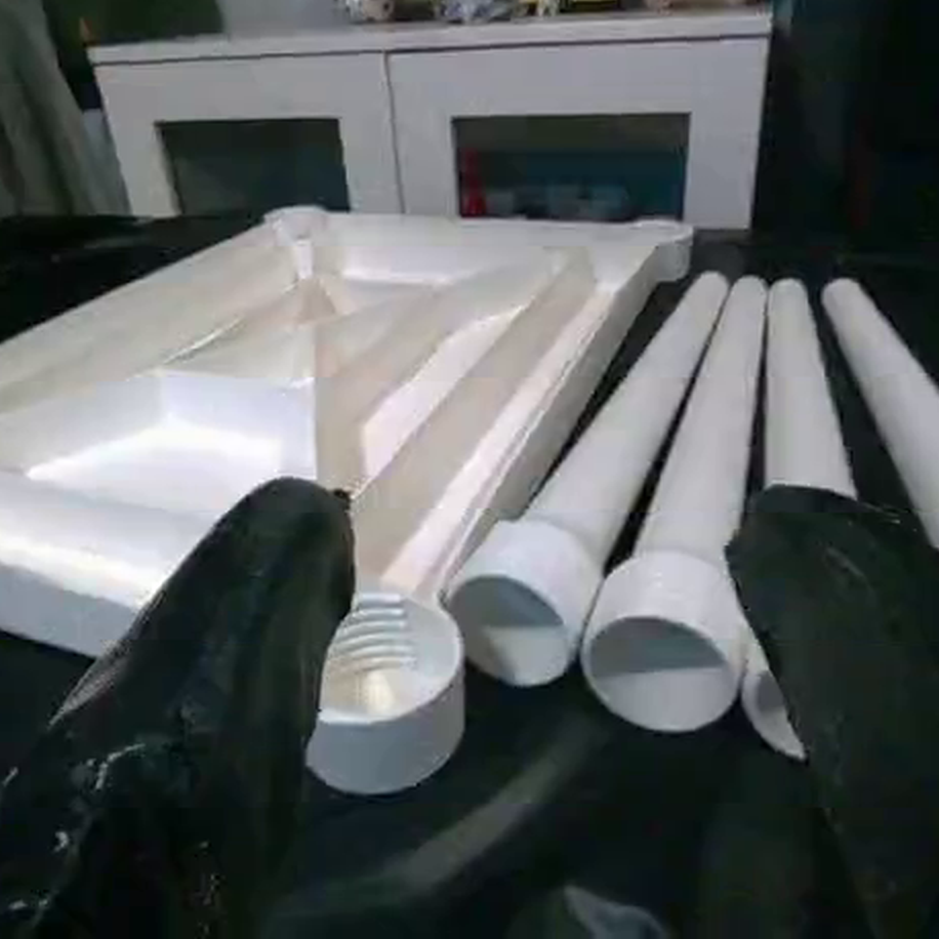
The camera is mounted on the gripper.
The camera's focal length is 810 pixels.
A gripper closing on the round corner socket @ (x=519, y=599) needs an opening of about 4.7cm.
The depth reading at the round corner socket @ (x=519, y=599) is 29.0cm.
